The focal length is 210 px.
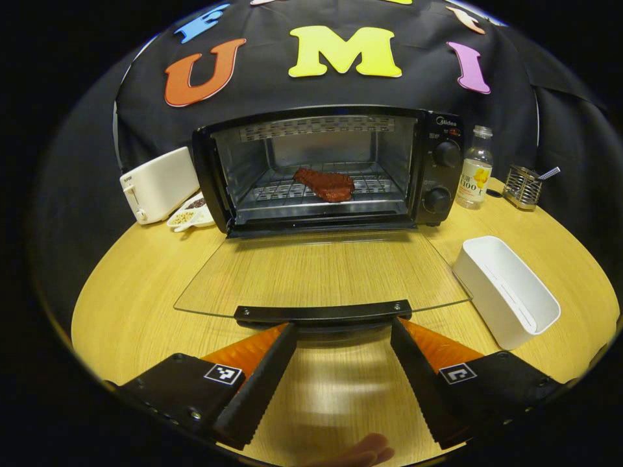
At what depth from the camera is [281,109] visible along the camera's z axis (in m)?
0.184

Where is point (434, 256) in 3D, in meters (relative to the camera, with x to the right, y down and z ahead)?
(0.158, 0.034, 0.233)

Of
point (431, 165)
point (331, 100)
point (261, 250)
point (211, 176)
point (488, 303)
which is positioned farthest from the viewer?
point (331, 100)

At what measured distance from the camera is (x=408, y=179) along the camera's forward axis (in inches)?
8.98

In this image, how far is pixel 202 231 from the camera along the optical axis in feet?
1.167

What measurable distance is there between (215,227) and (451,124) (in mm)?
410

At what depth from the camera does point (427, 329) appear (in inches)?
4.21

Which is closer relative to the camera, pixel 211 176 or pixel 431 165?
pixel 431 165

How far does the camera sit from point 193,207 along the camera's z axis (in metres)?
0.420

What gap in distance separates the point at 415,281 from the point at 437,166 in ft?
0.513

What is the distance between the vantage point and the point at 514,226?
24.7cm

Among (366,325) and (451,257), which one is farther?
(451,257)

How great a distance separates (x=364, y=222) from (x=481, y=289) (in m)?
0.177

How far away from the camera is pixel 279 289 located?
225mm

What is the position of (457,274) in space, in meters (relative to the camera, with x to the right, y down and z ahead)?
(0.165, 0.054, 0.190)

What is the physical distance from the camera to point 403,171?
0.242 metres

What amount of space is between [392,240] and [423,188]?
93 mm

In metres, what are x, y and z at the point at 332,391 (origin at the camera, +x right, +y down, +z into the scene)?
(0.009, 0.145, 0.121)

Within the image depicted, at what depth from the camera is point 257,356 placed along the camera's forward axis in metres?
0.095

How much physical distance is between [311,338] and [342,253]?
13.6cm

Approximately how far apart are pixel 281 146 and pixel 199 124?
0.324 metres

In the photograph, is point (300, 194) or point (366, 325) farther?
point (300, 194)

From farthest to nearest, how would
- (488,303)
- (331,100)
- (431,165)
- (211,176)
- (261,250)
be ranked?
1. (331,100)
2. (261,250)
3. (211,176)
4. (431,165)
5. (488,303)
